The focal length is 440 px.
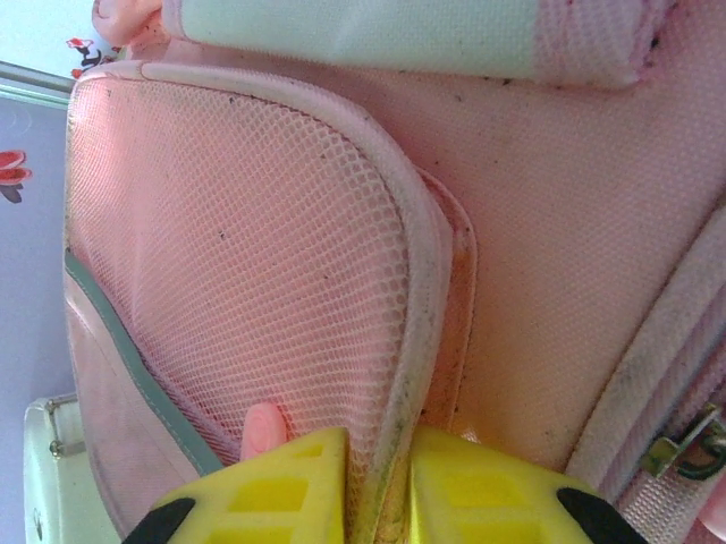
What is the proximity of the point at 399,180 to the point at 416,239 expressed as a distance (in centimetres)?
1.1

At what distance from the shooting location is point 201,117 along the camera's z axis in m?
0.116

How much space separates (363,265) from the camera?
8.1 cm

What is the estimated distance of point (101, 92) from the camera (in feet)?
0.534

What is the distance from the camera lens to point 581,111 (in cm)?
7.3

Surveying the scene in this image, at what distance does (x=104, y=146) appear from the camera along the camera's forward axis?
0.547 ft

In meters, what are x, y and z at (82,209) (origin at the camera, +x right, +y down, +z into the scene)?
(-0.124, -0.028, 0.190)

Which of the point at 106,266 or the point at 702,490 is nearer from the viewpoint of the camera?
the point at 702,490

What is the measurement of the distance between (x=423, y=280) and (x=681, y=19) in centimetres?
5.3

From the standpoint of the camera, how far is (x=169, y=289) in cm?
13.7

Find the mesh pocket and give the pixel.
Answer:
[238, 260]

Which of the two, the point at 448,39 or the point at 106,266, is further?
the point at 106,266

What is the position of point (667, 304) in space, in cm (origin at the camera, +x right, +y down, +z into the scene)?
(4.7, 0.5, 6.9)

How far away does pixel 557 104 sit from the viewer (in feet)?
0.246

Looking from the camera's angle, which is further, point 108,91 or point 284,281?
point 108,91

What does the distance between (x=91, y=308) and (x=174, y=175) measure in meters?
0.084

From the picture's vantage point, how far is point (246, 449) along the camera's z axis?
0.104 m

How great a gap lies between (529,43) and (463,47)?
0.039 feet
